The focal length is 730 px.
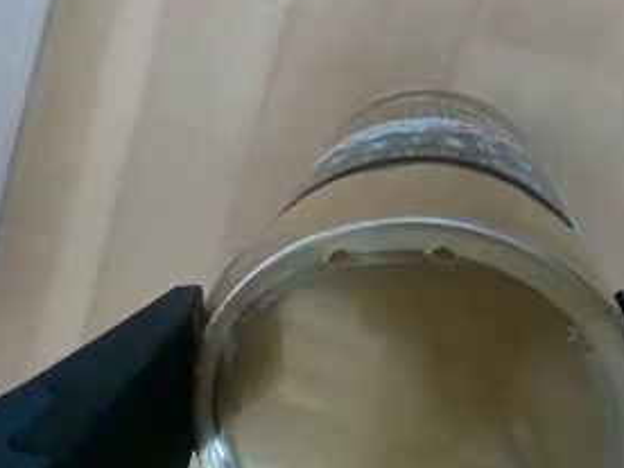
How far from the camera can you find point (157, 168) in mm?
202

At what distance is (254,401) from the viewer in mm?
92

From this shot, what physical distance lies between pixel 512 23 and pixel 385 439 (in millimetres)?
132

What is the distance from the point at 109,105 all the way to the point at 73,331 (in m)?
0.066

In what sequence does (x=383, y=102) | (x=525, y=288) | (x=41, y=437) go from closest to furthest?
1. (x=41, y=437)
2. (x=525, y=288)
3. (x=383, y=102)

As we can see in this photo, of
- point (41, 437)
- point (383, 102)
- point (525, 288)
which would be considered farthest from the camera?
point (383, 102)

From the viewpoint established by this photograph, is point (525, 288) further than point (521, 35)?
No

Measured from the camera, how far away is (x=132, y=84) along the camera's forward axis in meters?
0.198

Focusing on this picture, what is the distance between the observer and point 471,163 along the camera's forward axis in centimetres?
10.8

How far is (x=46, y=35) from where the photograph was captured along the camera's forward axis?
0.197 meters

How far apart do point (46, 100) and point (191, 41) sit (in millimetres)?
44

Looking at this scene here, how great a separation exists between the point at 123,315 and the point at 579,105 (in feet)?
0.453

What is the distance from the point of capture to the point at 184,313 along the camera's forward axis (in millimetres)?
95

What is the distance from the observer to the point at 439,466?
9.1cm

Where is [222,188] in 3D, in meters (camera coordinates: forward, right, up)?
(0.202, -0.025, 0.013)

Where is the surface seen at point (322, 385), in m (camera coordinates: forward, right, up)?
(0.091, 0.001, -0.018)

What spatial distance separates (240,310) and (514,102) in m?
0.126

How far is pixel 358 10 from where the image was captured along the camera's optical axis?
0.623 ft

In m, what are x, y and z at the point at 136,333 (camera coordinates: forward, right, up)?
(0.088, -0.021, -0.012)

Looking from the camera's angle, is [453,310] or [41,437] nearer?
[41,437]

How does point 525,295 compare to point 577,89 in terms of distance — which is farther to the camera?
point 577,89

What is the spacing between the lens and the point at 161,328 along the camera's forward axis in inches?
3.54
